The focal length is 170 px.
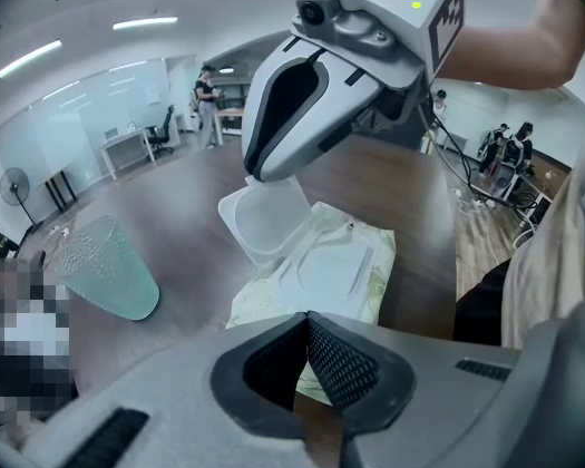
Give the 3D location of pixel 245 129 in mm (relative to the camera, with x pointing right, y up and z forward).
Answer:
(-37, 79, 114)

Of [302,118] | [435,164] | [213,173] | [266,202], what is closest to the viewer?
[302,118]

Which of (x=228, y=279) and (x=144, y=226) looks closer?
(x=228, y=279)

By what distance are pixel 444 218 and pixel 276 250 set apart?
0.362 m

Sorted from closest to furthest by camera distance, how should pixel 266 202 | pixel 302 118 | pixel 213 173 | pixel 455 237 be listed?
pixel 302 118 → pixel 266 202 → pixel 455 237 → pixel 213 173

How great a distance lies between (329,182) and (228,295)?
0.309 metres

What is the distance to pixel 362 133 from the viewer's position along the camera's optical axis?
82.7 cm

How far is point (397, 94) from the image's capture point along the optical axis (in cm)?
7.8

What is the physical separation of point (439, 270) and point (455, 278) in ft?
0.093

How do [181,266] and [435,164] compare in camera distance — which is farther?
[435,164]

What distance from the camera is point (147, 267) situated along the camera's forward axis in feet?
0.631

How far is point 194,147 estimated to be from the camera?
3367 millimetres

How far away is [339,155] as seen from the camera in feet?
1.696

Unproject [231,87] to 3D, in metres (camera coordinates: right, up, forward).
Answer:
(-1.838, 4.242, 3.815)

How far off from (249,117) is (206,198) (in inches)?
9.57

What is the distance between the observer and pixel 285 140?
0.102 m

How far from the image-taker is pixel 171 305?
160mm

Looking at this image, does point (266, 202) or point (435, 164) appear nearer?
point (266, 202)

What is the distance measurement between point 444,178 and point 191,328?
750 mm

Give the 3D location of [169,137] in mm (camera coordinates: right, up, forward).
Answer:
(-2885, 2218, 3130)

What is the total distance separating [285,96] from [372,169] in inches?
16.25

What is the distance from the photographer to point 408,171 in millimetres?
454

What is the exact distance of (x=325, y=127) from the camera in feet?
0.297
